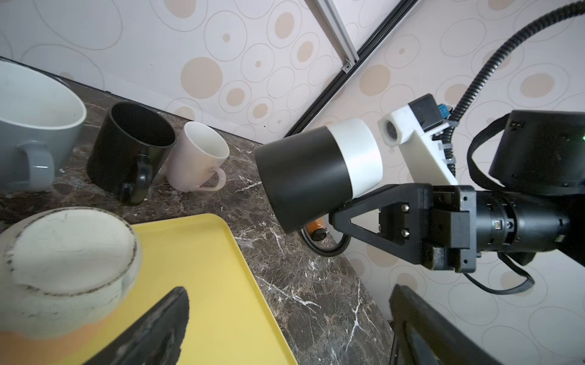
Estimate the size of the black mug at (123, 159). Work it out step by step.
True span ≈ 12.2 cm
Edges: (107, 190), (150, 110)
Apparent span = √((150 - 107)² + (190 - 110)²) = 91 px
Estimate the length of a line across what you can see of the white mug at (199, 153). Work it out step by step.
True span ≈ 11.4 cm
Edges: (194, 190), (204, 124)
Apparent span = √((204 - 194)² + (190 - 124)²) = 67 px
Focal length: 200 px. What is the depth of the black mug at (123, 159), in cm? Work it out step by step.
Depth = focal length × true span / apparent span = 200 × 12.2 / 91 = 26.8 cm
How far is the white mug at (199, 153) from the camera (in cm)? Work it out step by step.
Depth = focal length × true span / apparent span = 200 × 11.4 / 67 = 34.0 cm
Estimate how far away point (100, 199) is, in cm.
27.1
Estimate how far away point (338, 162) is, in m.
0.170
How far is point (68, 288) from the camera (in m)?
0.133
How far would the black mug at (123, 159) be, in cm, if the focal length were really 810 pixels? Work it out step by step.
Depth = focal length × true span / apparent span = 810 × 12.2 / 91 = 108.6 cm
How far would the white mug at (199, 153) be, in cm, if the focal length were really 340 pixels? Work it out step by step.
Depth = focal length × true span / apparent span = 340 × 11.4 / 67 = 57.9 cm
